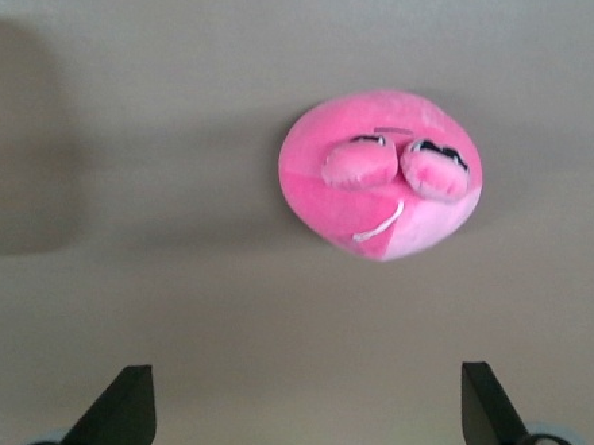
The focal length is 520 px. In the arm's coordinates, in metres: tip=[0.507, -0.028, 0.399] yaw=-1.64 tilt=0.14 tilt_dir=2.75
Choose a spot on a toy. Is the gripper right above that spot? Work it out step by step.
Toy: pixel (380, 170)
Spot straight below the gripper: (337, 188)
Error right in the picture ≈ 0.031 m
Error up in the picture ≈ 0.016 m
Picture right, in the arm's axes = (cos(yaw), sin(yaw)) = (cos(-1.64), sin(-1.64)) = (-0.069, -0.998)
Picture up, in the arm's axes = (-sin(yaw), cos(yaw)) = (0.998, -0.069)
Move = error right × picture right + error up × picture up = 0.031 × (-0.069, -0.998) + 0.016 × (0.998, -0.069) = (0.014, -0.032) m
New position = tip + move = (0.507, -0.028) + (0.014, -0.032) = (0.521, -0.060) m
Distance to move = √(0.014² + (-0.032)²) = 0.035 m
Lined up (within 0.02 m)? 0.035 ≥ 0.02, so no
